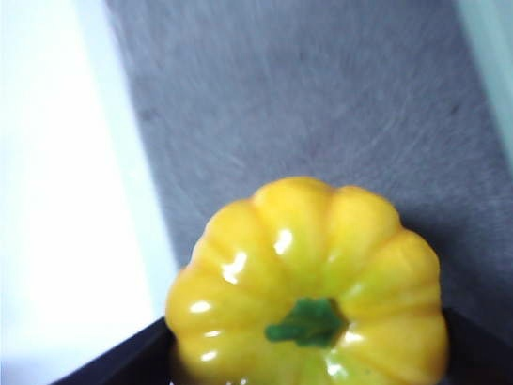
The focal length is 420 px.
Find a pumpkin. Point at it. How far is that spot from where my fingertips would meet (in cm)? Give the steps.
Where the fingertips would meet: pixel (311, 325), depth ~ 12.3 cm
Pumpkin: pixel (310, 310), depth ~ 9.8 cm
Ahead = object depth - fingertip depth = 9.8 - 12.3 = -2.5 cm
Right of the fingertips ~ 0.0 cm
Down from the fingertips ~ -1.0 cm
Total distance = sqrt(ahead**2 + right**2 + down**2) = sqrt((-2.5)**2 + 0.0**2 + (-1.0)**2) = 2.7 cm
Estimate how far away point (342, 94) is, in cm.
19.6
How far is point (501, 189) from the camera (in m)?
0.18
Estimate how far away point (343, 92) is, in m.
0.20
